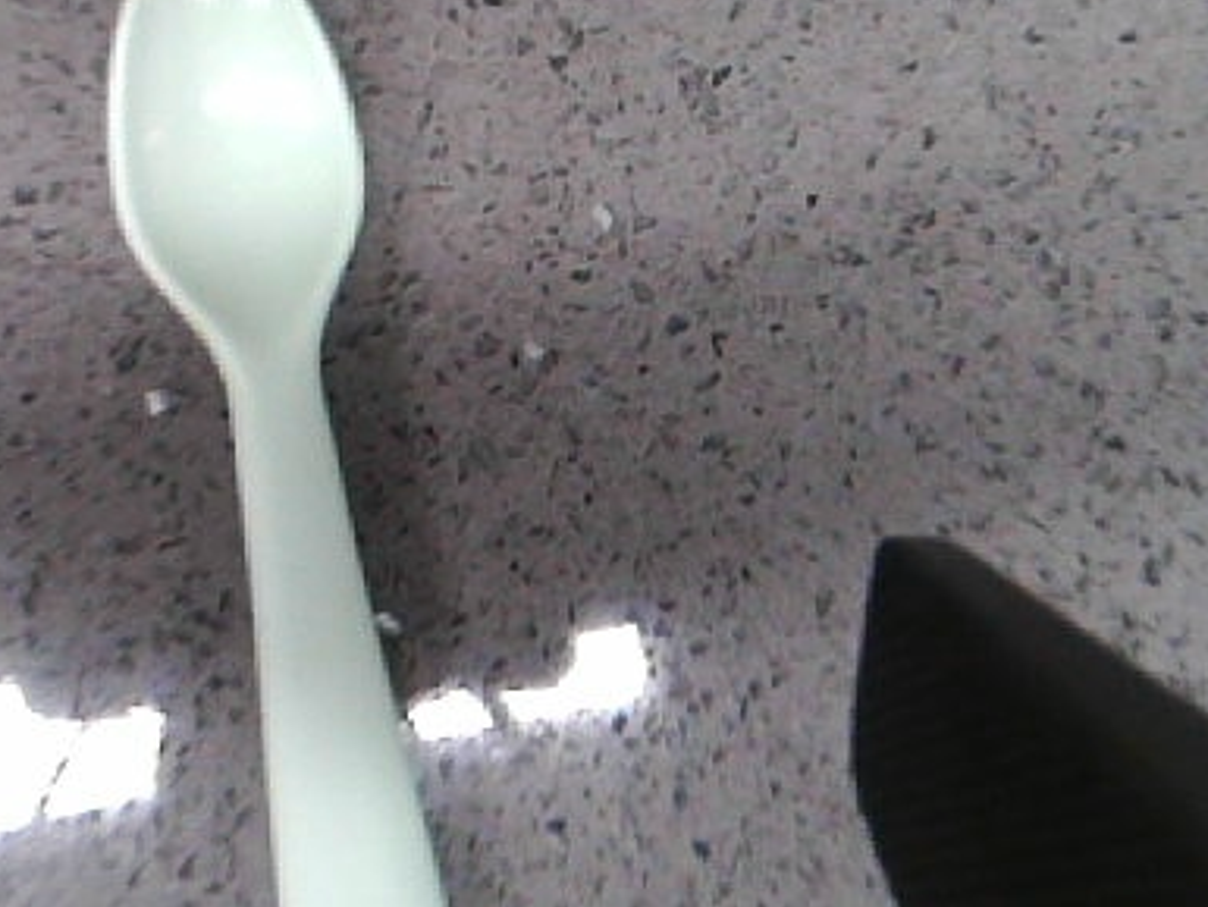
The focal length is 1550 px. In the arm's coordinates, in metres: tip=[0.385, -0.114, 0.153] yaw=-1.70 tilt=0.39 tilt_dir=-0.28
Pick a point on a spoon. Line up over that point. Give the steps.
Spoon: at (233, 155)
Where the gripper would land: (349, 508)
Gap right in the image ≈ -0.016 m
Gap up in the image ≈ 0.045 m
Image right, in the arm's axes = (cos(yaw), sin(yaw)) = (cos(-1.70), sin(-1.70)) = (-0.129, -0.992)
Image up, in the arm's axes = (-sin(yaw), cos(yaw)) = (0.992, -0.129)
Move = gap right · image right + gap up · image up = -0.016 · (-0.129, -0.992) + 0.045 · (0.992, -0.129) = (0.047, 0.010) m
New position = tip + move = (0.385, -0.114) + (0.047, 0.010) = (0.432, -0.104) m
Distance to move = √(0.047² + 0.010²) = 0.048 m
Lined up already (within 0.02 m)? 0.048 ≥ 0.02, so no
